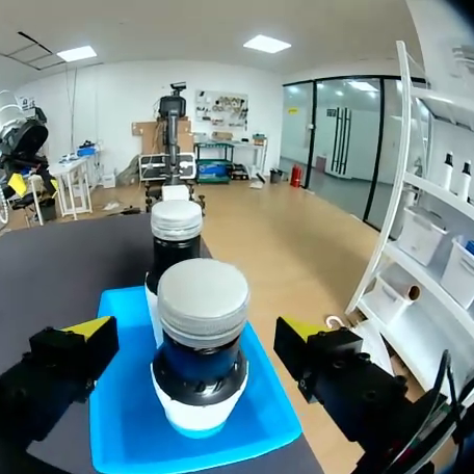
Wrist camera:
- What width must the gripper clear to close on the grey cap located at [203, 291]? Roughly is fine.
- Approximately 0.03 m.
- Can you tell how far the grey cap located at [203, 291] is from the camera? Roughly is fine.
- Its depth is about 0.08 m.
